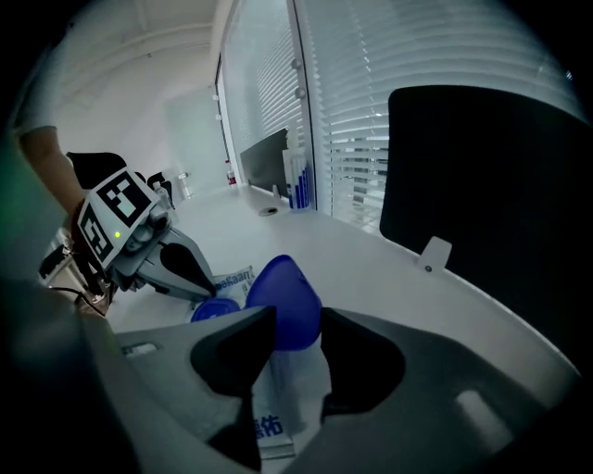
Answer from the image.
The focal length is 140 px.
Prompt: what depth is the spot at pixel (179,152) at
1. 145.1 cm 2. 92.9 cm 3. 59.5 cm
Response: 1

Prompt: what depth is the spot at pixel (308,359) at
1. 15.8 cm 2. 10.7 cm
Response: 2

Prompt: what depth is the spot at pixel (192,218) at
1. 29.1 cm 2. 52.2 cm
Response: 2

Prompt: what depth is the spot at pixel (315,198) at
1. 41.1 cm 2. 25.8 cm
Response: 1

